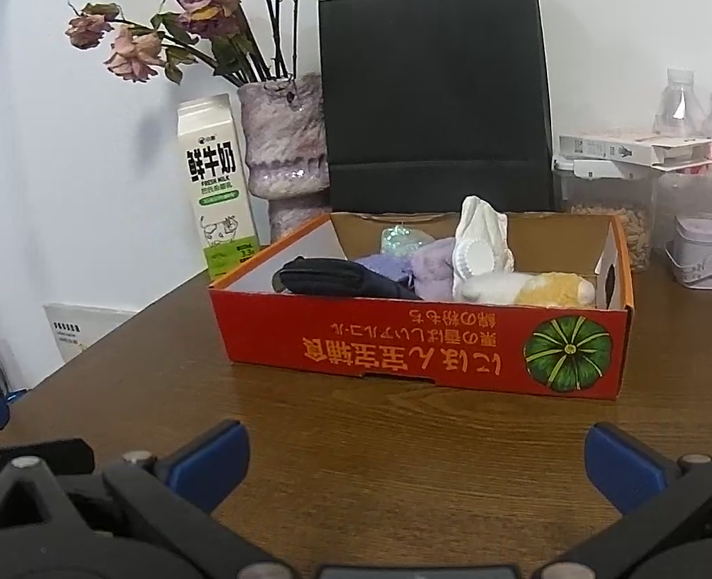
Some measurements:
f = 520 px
distance from the spot at pixel 638,118 to the spot at pixel 592,75 (mm) ... 76
distance from the spot at pixel 77,151 to the spot at pixel 441,93 (mm) ... 805
the spot at pixel 535,170 range from camera (mm) ... 494
Distance (the spot at pixel 680,550, the spot at pixel 535,170) (mm) ... 490
the spot at pixel 77,151 camera distance (mm) ... 940
the spot at pixel 345,550 depth (from camera) (mm) ... 242
camera range to the spot at pixel 441,93 (mm) ... 509
